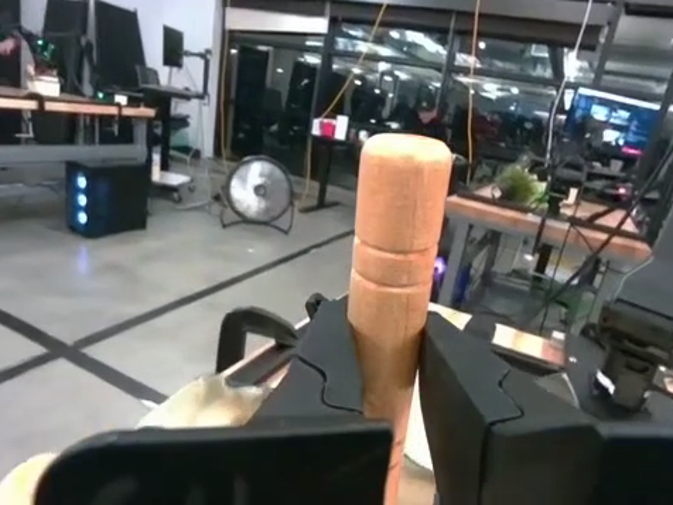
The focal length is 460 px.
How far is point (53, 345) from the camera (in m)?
1.85
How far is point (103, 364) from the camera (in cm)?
179.5
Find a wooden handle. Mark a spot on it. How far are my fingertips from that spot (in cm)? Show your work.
Where the fingertips would meet: at (411, 335), depth ≈ 11.0 cm
Wooden handle: at (405, 160), depth ≈ 7.8 cm
Forward = object depth − fingertip depth = 7.8 − 11.0 = -3.2 cm
Right of the fingertips ≈ -0.4 cm
Down from the fingertips ≈ -3.5 cm
Straight-line distance = √(forward² + right² + down²) = √((-3.2)² + (-0.4)² + (-3.5)²) = 4.8 cm
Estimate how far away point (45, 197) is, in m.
3.54
